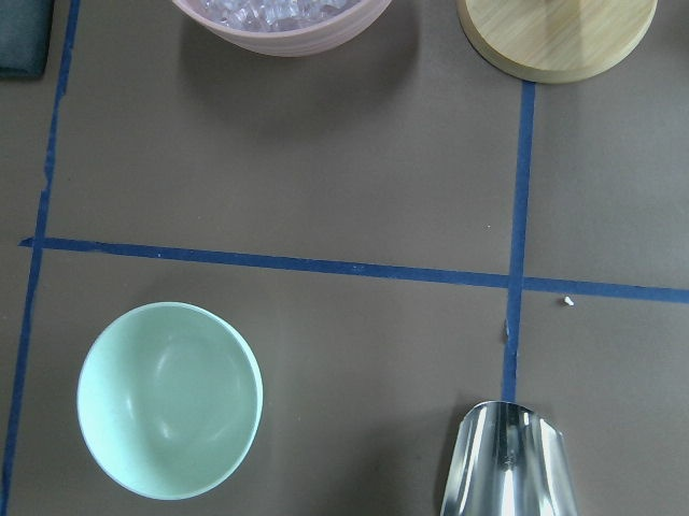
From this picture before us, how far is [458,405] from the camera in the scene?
0.376 metres

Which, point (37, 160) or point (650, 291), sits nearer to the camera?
point (650, 291)

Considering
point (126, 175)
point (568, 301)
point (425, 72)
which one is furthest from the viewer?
point (126, 175)

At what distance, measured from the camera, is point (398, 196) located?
0.397 metres

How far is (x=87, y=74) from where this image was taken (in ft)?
1.453

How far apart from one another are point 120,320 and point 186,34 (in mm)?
253

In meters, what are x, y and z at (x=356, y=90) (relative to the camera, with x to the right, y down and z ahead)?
(0.009, -0.136, 0.409)

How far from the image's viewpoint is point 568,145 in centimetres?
38.3

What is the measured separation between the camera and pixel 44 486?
0.414 meters

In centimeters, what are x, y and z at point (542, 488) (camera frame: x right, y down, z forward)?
(13.6, 16.1, 34.4)

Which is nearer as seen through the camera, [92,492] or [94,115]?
[92,492]

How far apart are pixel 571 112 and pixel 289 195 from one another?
0.231 metres

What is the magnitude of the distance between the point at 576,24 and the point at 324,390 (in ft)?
1.126

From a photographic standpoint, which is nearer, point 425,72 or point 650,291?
point 650,291

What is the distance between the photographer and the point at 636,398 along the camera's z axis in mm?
361

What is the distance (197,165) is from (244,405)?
0.203 meters

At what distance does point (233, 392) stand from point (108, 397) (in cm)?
9.3

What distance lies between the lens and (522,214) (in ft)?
1.258

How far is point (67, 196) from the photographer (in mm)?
435

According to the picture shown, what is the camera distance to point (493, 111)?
1.290ft

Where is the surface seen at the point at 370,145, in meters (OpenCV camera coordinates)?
(0.020, -0.090, 0.404)

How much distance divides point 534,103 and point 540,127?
20 millimetres

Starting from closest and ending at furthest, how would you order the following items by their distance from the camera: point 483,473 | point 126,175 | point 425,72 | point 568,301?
point 483,473 < point 568,301 < point 425,72 < point 126,175
